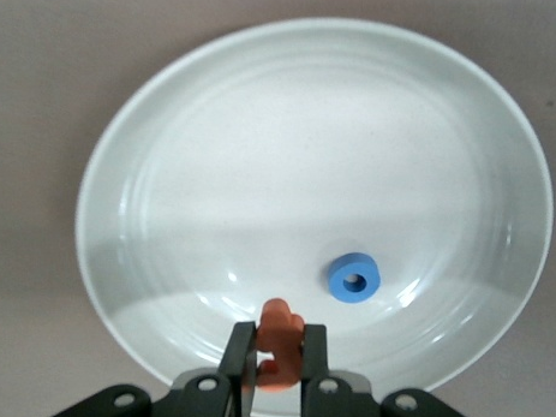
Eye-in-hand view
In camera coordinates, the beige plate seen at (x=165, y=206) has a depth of 0.207 metres.
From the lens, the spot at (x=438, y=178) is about 0.202 metres away.
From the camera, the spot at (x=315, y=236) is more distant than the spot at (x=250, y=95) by 0.033 metres.
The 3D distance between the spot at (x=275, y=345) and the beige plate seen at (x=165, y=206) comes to 0.088 metres.
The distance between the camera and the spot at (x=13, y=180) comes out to 0.207 metres.
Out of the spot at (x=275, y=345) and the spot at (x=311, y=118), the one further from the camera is the spot at (x=311, y=118).
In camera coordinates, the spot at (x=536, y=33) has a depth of 0.175 metres.
